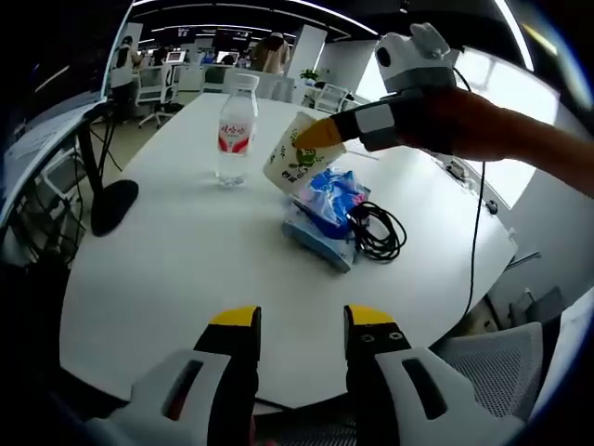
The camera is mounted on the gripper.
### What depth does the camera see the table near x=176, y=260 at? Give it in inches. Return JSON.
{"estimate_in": 7.1}

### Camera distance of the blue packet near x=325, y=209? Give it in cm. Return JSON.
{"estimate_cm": 27.1}

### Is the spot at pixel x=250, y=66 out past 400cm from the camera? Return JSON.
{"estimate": false}

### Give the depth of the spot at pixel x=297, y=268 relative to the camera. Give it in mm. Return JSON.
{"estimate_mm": 228}

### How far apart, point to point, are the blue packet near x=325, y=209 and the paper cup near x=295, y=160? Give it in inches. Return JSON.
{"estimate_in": 3.9}

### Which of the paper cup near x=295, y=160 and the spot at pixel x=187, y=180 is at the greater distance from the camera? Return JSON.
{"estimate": "spot at pixel x=187, y=180"}

